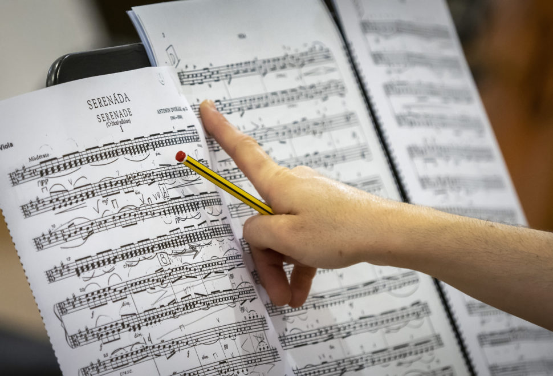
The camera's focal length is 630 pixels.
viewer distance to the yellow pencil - 0.479 m
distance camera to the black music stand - 0.496 m
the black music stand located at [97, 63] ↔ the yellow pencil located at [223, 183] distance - 0.138 m
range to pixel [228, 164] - 0.524 m
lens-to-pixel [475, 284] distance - 0.461 m
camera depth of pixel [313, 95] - 0.571 m
